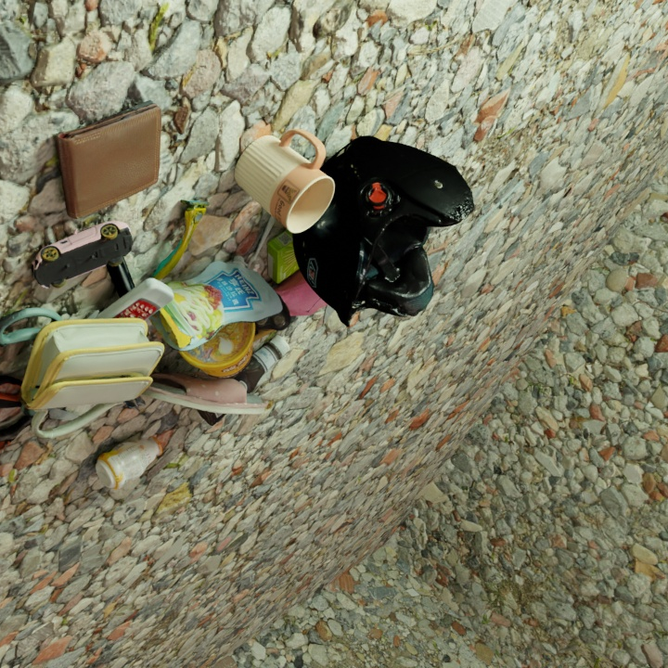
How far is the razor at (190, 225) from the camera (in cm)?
109.8
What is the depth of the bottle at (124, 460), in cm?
138.1
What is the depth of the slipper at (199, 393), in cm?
133.8
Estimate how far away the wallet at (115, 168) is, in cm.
90.5
